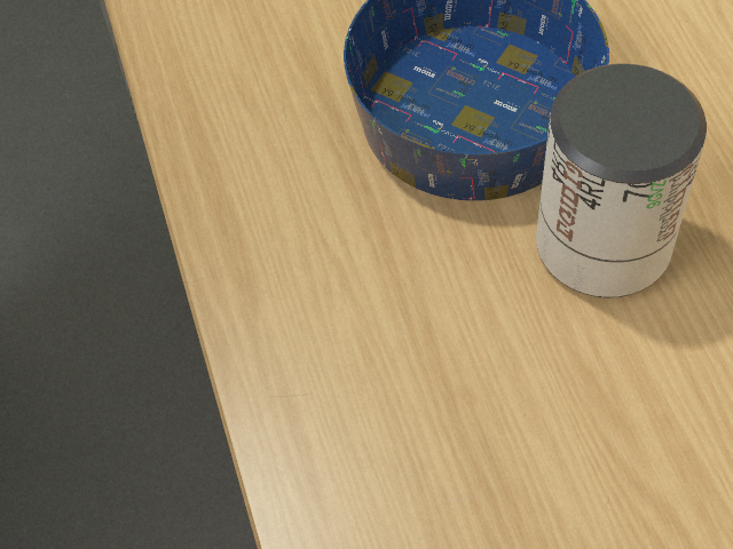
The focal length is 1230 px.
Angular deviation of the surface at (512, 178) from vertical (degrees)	8°
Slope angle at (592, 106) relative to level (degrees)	0°
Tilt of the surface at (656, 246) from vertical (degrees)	0°
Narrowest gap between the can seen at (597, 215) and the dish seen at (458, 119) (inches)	0.3 inches
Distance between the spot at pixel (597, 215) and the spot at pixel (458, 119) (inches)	6.2 inches
